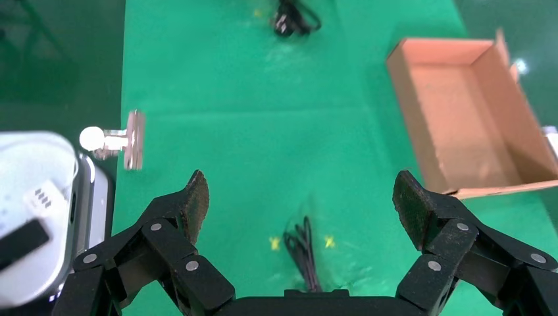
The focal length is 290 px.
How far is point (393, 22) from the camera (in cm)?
53.0
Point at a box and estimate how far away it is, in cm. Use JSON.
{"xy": [410, 118], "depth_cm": 42.9}
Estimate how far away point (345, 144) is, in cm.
40.3
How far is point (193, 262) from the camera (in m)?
0.083
